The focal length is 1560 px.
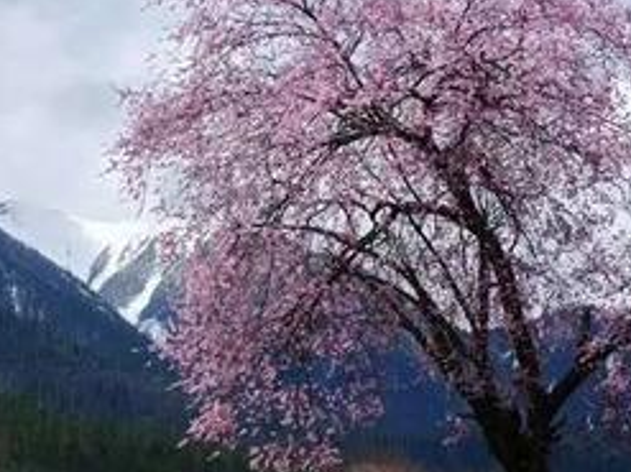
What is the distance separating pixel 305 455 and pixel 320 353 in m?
2.45

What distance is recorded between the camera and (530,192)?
3381 centimetres

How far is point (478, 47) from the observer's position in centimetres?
3336

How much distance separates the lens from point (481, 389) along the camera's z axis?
3203cm

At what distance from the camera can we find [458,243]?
34340mm

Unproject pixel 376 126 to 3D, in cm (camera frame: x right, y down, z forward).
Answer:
(132, -236, 3340)

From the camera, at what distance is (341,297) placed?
34517 millimetres

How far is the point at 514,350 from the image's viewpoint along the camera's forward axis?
33023mm

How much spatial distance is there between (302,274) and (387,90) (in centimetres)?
438

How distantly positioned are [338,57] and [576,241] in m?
6.67

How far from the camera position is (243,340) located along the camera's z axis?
113 ft

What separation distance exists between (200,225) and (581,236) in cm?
849

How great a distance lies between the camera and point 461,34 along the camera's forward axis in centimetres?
3374

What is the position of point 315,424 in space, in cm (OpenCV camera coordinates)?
(0, 436, 3583)

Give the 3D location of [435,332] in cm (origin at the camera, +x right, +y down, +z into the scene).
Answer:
(255, 206, 3302)

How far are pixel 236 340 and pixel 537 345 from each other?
260 inches

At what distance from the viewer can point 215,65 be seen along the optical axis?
3603cm

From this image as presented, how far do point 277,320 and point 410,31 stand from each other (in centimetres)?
693
